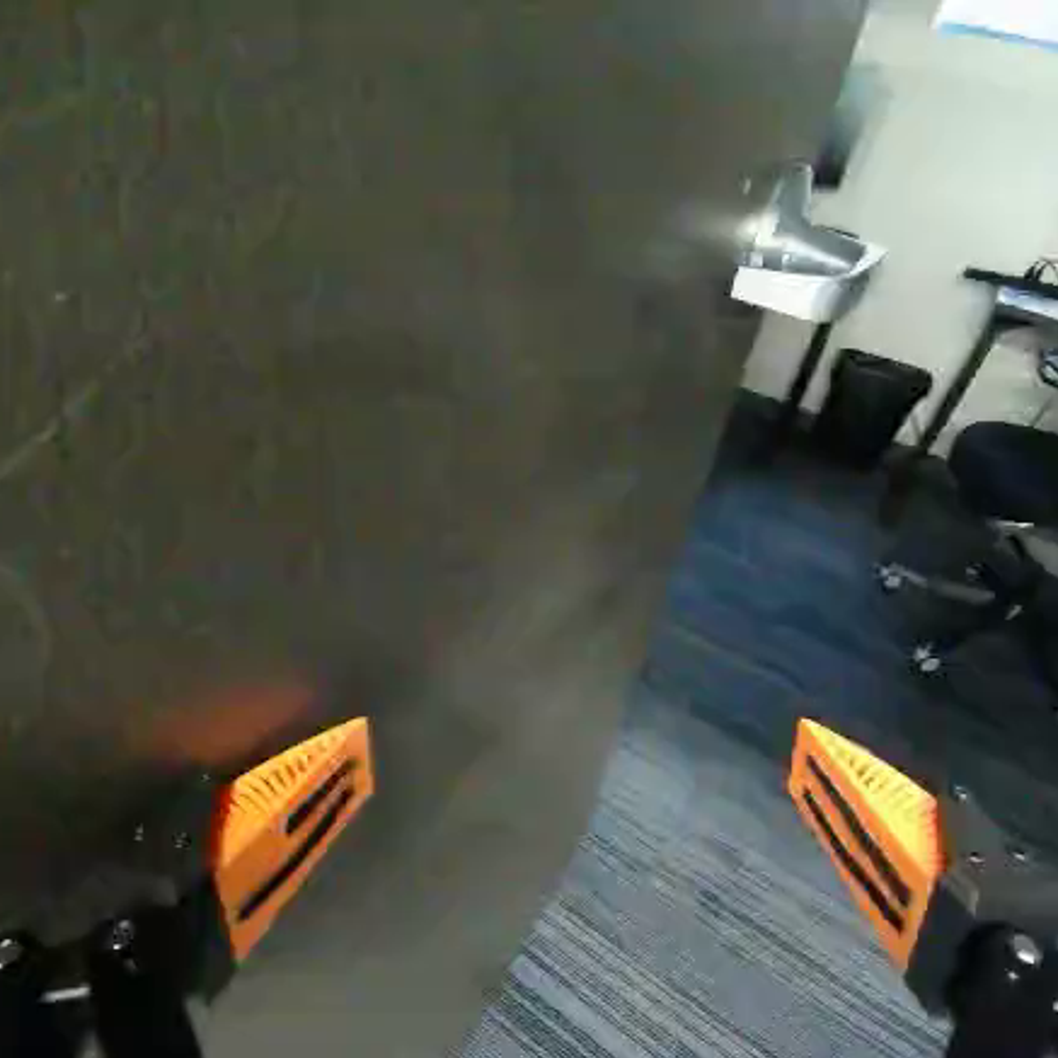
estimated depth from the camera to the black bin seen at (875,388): 2297 millimeters
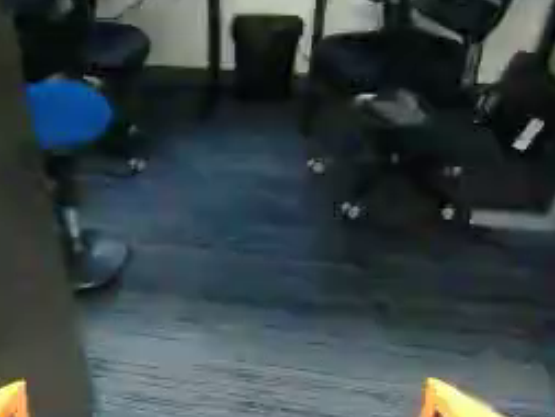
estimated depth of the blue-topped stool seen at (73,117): 1381 millimeters
